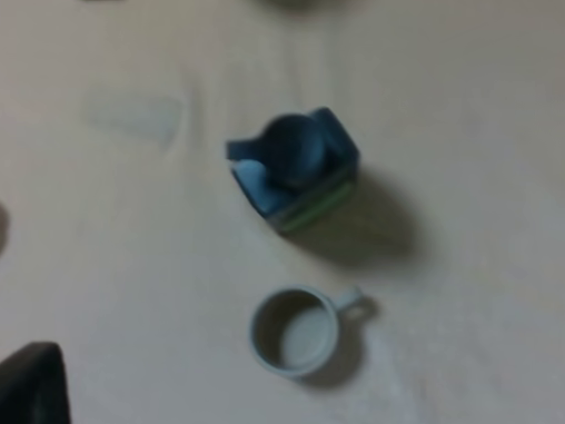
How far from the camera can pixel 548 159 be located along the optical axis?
436 mm

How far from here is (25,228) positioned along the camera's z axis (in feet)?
1.51

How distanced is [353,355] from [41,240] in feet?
0.72

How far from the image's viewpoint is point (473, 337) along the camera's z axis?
16.76 inches

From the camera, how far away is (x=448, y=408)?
0.42 meters

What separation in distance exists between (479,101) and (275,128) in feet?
0.60

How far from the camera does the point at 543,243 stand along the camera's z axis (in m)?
0.43

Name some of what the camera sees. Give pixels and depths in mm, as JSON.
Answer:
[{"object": "cup", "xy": [296, 331], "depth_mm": 433}]

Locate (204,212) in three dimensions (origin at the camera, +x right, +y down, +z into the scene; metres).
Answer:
(-0.052, 0.000, 0.450)

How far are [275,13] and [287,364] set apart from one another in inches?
9.21

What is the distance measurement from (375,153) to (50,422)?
34.7 centimetres

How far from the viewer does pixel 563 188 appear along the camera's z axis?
433 millimetres

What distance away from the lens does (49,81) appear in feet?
1.54

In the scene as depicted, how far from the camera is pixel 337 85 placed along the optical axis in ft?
1.49

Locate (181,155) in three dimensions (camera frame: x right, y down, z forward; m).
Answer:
(-0.067, -0.038, 0.457)
